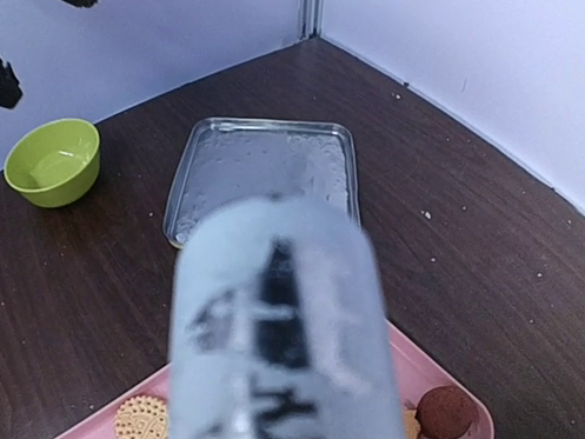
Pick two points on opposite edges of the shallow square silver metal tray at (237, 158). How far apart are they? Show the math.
True span ≈ 20.0 cm
Edges: (172, 185), (354, 161)
Span in the image = √((354 - 172)² + (185 - 161)²) = 184 px
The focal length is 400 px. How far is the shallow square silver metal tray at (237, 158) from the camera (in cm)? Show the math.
Depth = focal length · true span / span in the image = 400 · 20.0 / 184 = 43.5 cm
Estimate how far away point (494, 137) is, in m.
0.50
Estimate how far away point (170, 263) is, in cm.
35.2
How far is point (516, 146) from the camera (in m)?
0.48
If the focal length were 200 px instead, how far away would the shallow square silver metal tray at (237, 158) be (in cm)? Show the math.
Depth = focal length · true span / span in the image = 200 · 20.0 / 184 = 21.7 cm
